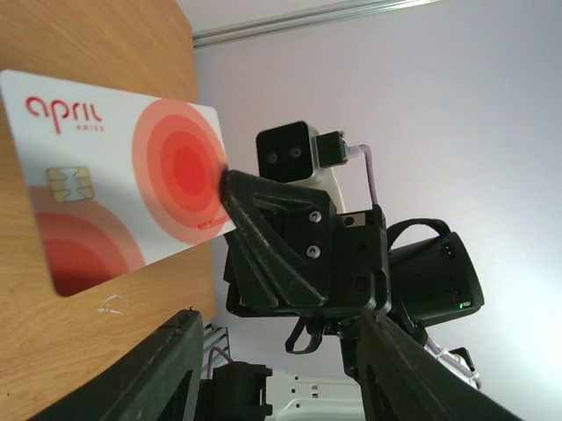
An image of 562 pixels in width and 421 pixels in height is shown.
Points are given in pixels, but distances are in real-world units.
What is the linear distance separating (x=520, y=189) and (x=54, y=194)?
0.853 meters

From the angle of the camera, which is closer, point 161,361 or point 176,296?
point 161,361

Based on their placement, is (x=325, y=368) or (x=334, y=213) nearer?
(x=334, y=213)

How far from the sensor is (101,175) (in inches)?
3.71

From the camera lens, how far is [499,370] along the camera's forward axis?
2.291 feet

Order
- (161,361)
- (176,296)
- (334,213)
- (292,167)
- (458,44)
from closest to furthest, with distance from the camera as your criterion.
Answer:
(161,361)
(334,213)
(292,167)
(176,296)
(458,44)

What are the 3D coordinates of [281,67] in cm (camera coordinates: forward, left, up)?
(84.9, -0.8, 34.7)

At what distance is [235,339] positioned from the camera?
800 mm

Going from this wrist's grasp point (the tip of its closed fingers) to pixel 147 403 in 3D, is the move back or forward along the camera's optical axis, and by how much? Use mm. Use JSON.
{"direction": "back", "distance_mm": 31}

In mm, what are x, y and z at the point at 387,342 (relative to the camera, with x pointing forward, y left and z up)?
(75, -24, -30)

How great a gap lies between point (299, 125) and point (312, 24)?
2.418 feet

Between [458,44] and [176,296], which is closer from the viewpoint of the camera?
[176,296]

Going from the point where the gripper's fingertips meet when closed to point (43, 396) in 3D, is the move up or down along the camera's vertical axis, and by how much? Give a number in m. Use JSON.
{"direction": "down", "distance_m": 0.132}

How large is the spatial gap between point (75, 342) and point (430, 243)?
0.347 metres

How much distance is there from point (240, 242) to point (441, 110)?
0.759m

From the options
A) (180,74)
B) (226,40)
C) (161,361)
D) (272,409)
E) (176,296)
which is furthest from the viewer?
(226,40)

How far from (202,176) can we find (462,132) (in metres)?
0.775

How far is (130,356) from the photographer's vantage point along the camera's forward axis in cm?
6.7

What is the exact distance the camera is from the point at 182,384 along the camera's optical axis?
8.5 cm

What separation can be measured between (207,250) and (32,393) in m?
0.468

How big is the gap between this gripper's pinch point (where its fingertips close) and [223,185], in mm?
69

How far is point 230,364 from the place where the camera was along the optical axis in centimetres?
47.2

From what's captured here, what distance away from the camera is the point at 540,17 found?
29.40 inches

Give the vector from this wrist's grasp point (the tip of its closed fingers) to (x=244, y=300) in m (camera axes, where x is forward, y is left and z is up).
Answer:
(0.090, 0.019, -0.016)

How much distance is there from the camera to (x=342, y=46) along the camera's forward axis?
2.723 ft

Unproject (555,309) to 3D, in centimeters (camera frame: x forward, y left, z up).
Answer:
(68.4, -55.7, -20.4)

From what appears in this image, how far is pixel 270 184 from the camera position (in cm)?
16.6
